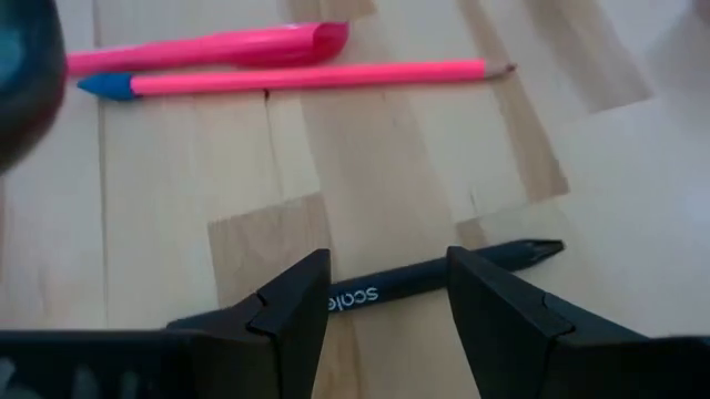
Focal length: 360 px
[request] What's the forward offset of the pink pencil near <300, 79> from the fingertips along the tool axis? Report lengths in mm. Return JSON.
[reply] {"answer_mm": 59}
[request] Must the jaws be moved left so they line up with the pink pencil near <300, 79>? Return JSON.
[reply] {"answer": true}
